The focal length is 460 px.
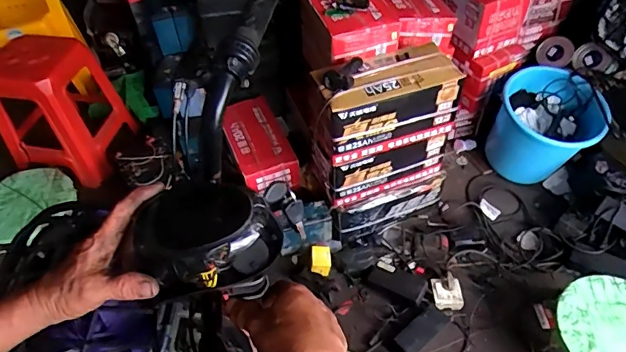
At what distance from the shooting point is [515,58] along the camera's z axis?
1546 mm

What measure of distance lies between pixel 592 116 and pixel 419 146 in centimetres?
59.4

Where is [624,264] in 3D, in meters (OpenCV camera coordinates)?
(0.922, 0.263, 1.372)

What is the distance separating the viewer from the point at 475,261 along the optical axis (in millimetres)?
1462

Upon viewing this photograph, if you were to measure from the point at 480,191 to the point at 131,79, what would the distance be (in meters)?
1.365

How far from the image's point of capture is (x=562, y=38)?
1628 millimetres

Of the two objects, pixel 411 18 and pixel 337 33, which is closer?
pixel 337 33

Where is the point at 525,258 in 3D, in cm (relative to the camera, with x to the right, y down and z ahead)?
(66.4, 25.7, 144.9)

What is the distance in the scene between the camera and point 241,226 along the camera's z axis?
0.408m

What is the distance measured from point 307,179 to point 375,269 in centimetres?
38.1

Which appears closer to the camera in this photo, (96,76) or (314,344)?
(314,344)

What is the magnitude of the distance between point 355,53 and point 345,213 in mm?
480

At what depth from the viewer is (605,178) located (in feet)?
4.629

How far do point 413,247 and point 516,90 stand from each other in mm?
637

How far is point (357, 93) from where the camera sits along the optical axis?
1176 millimetres

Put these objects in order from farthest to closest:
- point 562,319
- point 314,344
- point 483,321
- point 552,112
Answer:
point 552,112 > point 483,321 > point 562,319 > point 314,344

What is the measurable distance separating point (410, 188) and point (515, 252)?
38.6 centimetres

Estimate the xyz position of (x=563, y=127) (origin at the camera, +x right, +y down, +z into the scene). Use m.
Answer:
(0.817, -0.159, 1.508)

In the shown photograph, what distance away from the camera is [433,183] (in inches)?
58.72

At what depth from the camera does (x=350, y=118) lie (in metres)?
1.173

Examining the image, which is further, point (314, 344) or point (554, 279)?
point (554, 279)

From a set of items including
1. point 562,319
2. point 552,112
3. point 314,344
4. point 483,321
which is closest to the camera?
point 314,344

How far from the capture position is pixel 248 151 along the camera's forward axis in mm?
1583
